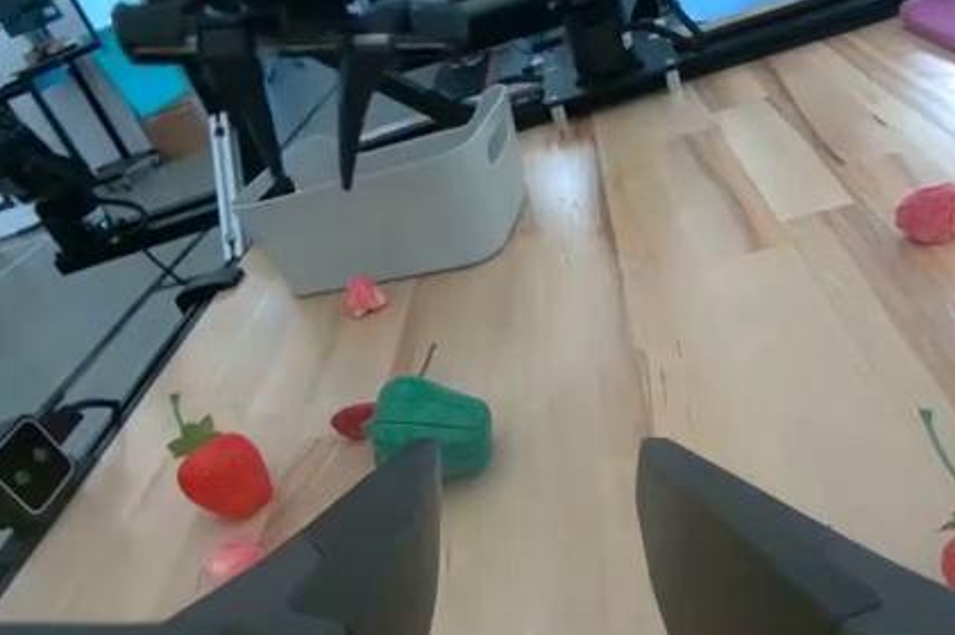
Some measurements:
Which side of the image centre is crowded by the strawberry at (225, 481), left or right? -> left
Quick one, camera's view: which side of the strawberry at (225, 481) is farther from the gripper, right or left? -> left
